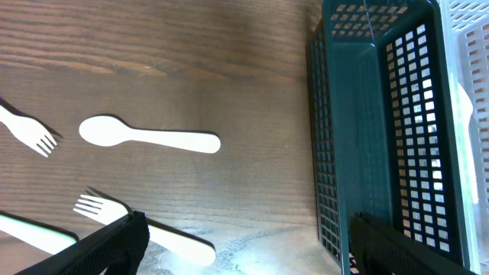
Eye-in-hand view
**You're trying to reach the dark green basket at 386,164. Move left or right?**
right

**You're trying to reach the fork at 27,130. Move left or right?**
left

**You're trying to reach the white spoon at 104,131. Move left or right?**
left

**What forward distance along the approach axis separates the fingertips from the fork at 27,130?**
approximately 7.0 in

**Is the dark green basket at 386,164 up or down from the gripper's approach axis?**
down

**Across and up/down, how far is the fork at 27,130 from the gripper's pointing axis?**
9.5 in left / 1.6 in down

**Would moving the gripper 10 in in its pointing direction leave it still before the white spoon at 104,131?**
no

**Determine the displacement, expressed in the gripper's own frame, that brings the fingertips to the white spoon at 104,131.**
6.4 in left / 1.8 in down / 7.4 in forward

